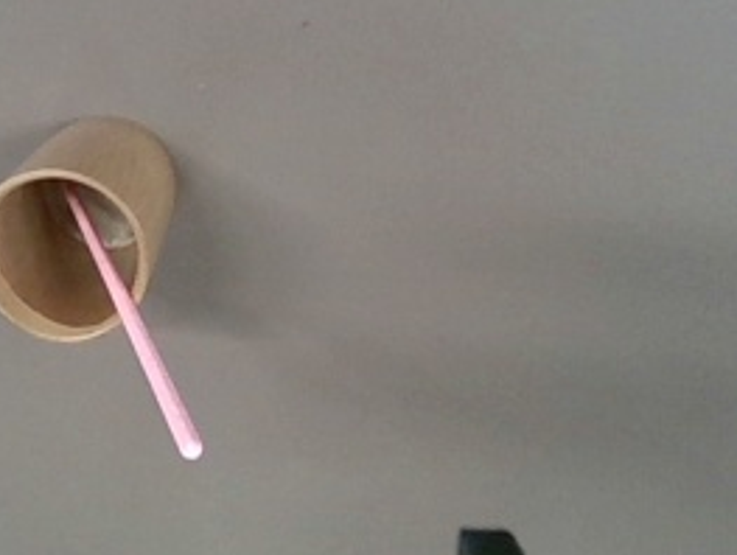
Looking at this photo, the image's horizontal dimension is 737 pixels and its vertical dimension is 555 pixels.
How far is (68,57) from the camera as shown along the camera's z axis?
22.41 inches

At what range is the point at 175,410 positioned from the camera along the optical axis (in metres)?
0.431

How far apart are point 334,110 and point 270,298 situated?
0.115 m

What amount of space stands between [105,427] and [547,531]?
272 millimetres

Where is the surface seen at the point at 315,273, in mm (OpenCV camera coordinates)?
(-31, -3, 622)

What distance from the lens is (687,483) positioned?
2.242ft

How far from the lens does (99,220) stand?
591 millimetres

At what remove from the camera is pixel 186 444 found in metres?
0.423

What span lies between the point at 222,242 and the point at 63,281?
0.108m

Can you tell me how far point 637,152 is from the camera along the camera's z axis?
24.12 inches

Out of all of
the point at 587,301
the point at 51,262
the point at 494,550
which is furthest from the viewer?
the point at 587,301

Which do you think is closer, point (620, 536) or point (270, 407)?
point (270, 407)

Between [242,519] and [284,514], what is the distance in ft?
0.085

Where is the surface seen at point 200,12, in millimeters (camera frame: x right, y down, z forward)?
(-90, -142, 567)

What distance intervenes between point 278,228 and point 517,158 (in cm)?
13.7

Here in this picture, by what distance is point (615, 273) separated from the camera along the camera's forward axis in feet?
2.084

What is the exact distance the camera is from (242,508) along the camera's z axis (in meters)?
0.669

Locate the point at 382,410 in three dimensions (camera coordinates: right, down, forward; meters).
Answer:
(0.006, 0.077, 0.654)

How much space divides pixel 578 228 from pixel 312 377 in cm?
17.3

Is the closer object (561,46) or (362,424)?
(561,46)

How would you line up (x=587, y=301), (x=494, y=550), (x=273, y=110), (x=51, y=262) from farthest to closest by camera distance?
(x=587, y=301) → (x=273, y=110) → (x=51, y=262) → (x=494, y=550)

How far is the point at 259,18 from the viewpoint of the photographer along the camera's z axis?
57.1 centimetres
